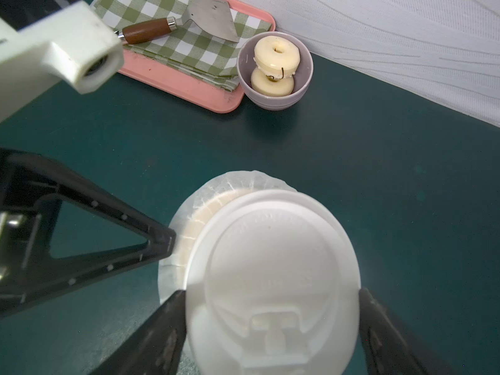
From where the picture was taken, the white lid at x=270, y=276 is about 10.2 centimetres away.
